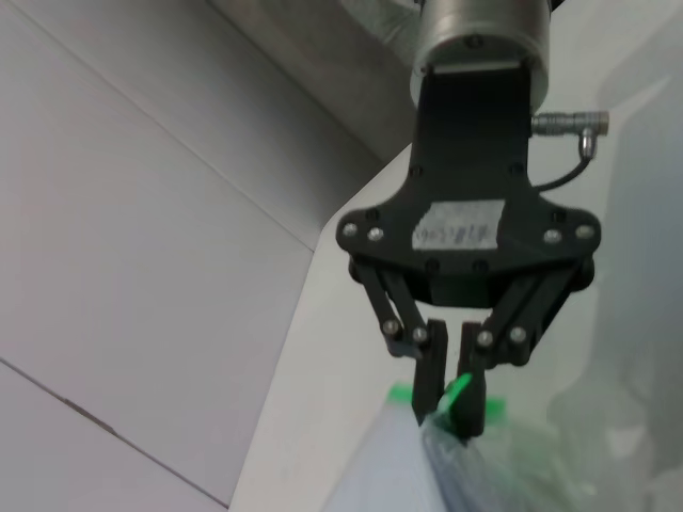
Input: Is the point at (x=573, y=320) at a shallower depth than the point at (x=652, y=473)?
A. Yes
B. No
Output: B
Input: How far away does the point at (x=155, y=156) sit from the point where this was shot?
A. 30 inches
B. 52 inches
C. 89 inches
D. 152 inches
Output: A
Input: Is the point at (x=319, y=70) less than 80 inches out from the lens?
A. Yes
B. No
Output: A
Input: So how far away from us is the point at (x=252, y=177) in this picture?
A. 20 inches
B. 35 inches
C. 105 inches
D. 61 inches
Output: B
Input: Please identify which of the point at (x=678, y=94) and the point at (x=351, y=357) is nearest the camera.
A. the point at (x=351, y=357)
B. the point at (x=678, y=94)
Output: B
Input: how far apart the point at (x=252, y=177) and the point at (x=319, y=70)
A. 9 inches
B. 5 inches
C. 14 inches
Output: C
